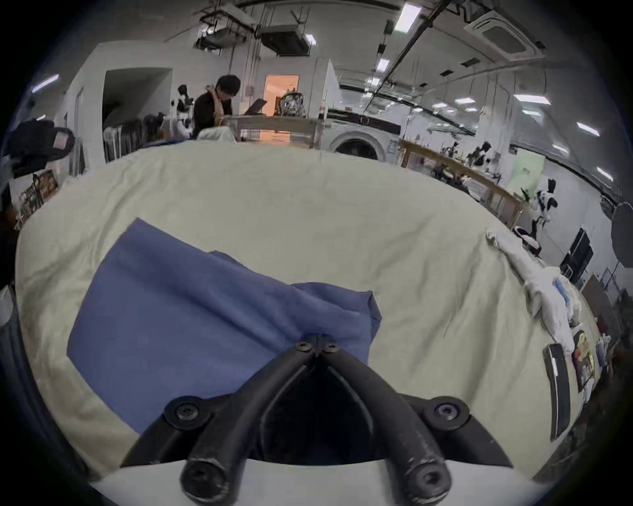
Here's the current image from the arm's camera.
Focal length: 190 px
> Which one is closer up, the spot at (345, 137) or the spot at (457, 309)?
The spot at (457, 309) is nearer the lens.
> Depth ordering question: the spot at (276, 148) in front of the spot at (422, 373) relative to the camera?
No.
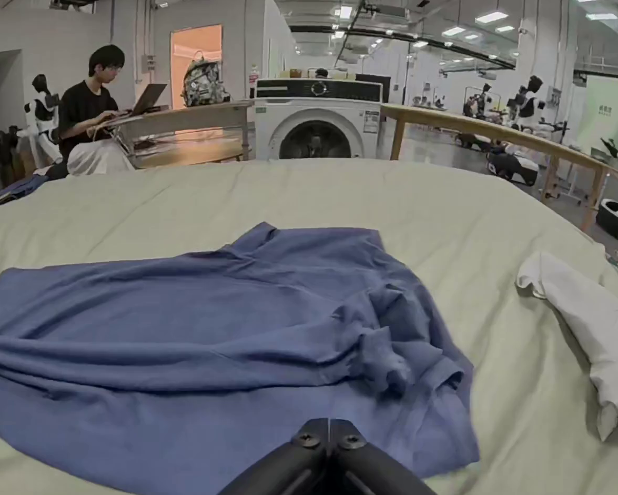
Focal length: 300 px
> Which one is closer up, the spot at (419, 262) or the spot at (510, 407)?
The spot at (510, 407) is nearer the lens.
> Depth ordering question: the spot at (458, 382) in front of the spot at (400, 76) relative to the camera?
Yes.
